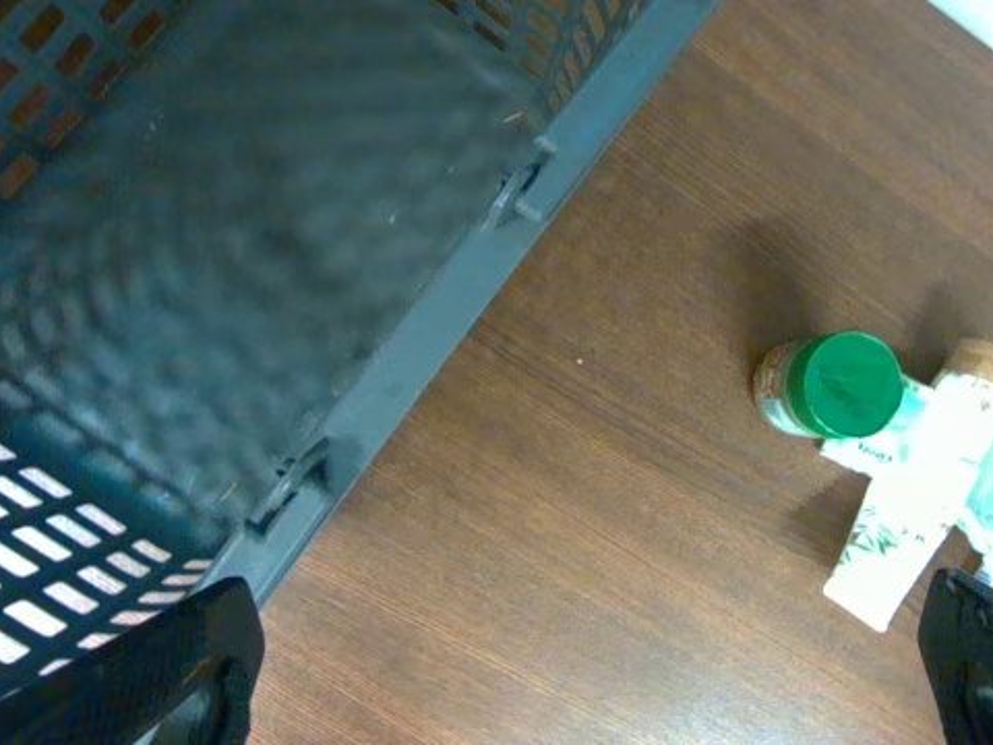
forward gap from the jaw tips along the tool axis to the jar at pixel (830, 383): 291 millimeters
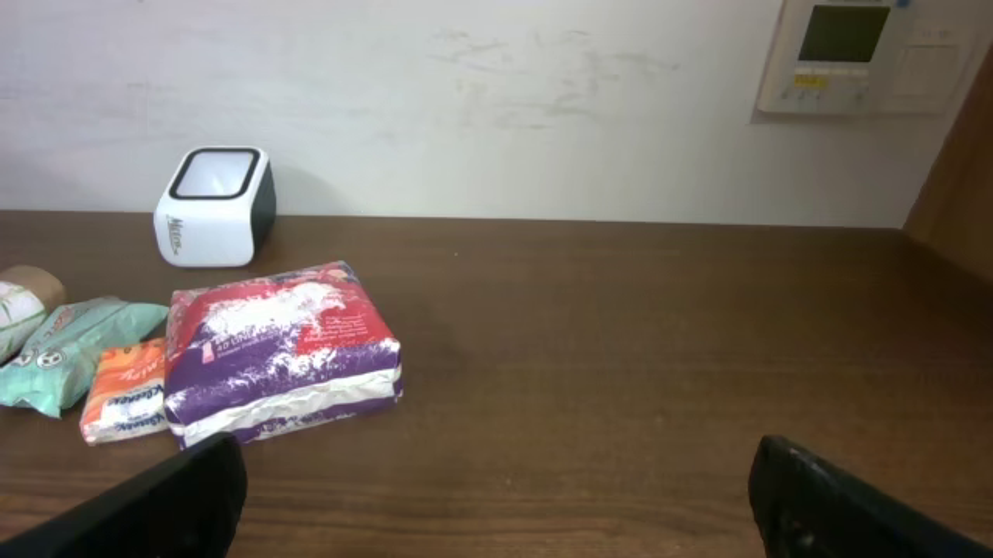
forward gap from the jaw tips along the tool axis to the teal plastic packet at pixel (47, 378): 175 millimeters
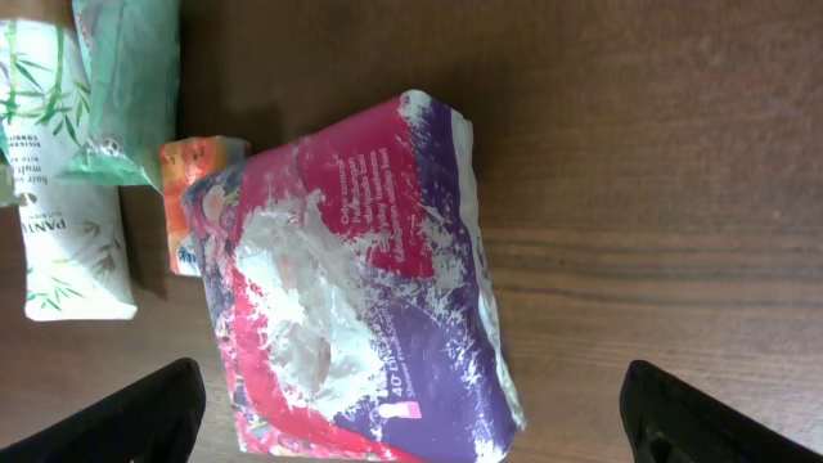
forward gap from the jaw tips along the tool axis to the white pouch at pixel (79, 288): 148 millimeters
